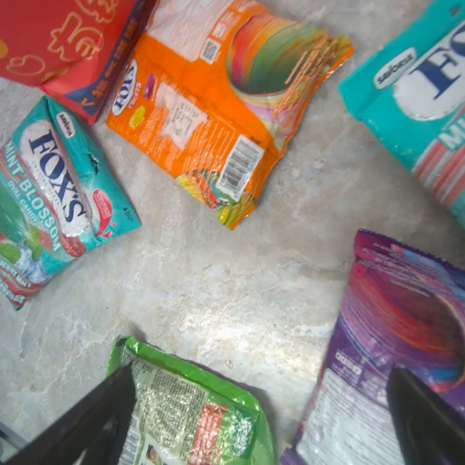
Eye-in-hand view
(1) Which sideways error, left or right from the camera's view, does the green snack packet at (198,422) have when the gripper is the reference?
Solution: left
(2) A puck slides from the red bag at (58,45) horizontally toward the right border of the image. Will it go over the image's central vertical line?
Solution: yes
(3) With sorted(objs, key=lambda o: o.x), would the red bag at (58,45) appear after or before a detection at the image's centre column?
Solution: before
